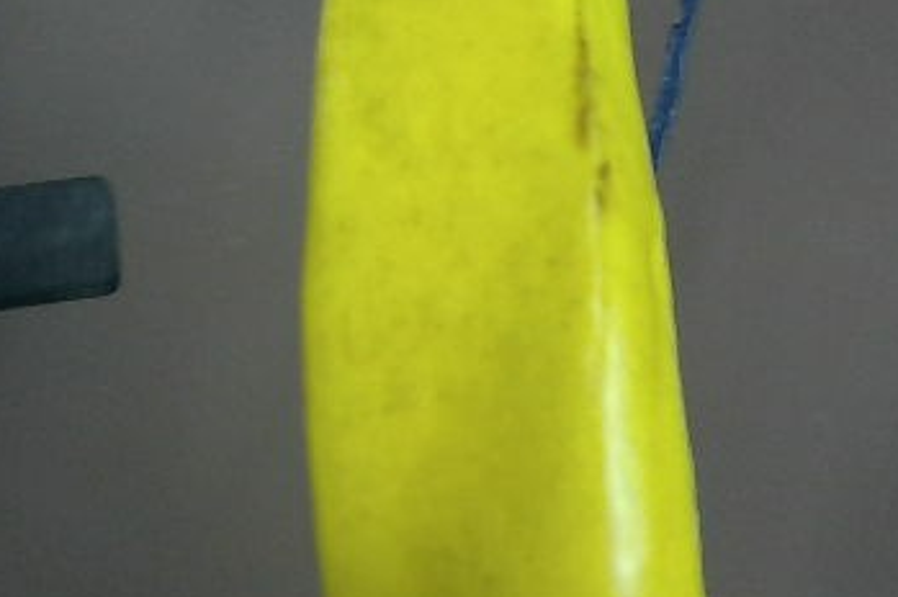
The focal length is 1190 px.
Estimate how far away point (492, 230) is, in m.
0.125
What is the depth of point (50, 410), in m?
0.570
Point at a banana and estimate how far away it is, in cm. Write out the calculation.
Pixel: (497, 436)
Edge pixels: (305, 290), (663, 247)
Apparent size = √((663 − 305)² + (290 − 247)²) = 361 px
Physical size ≈ 4.0 cm
Distance = focal length × physical size / apparent size = 1190 × 4.0 / 361 = 13.2 cm
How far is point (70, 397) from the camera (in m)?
0.565
